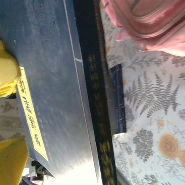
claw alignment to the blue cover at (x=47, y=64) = 0.030 m left; 0.043 m up
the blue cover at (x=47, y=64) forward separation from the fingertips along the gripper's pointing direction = 0.012 m
